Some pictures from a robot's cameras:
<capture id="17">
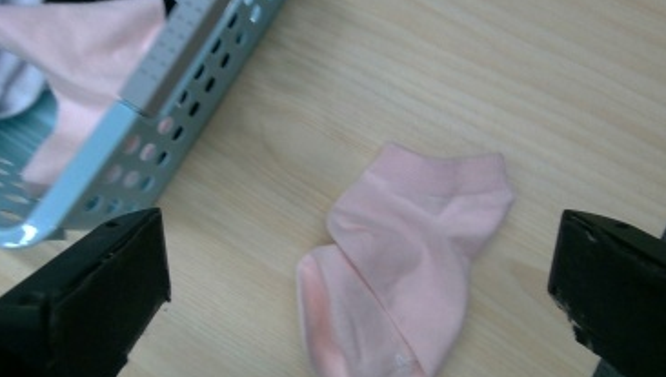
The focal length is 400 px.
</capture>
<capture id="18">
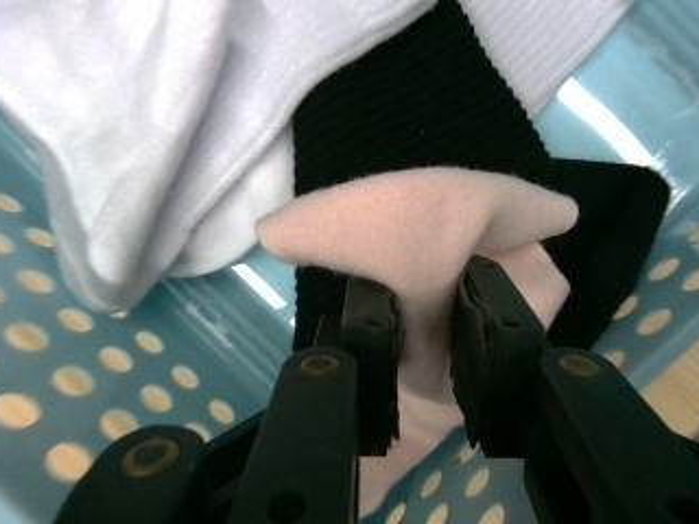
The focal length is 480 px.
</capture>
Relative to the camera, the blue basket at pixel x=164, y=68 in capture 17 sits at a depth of 14.0 centimeters.
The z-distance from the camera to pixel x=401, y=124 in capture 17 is 21.9 centimeters.
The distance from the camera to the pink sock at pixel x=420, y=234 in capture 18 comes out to 8.8 centimeters.
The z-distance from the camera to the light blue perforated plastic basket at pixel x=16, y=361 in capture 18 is 10.9 centimeters.
